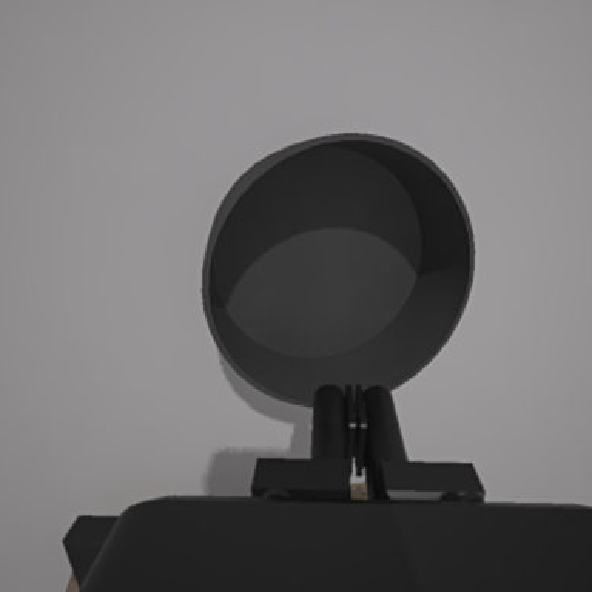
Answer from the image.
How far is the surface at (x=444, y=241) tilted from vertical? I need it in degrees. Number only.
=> 2
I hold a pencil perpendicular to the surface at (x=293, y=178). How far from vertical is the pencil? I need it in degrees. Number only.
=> 0
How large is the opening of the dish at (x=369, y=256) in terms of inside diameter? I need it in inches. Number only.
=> 3.7
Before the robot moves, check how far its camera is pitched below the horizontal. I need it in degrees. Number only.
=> 67
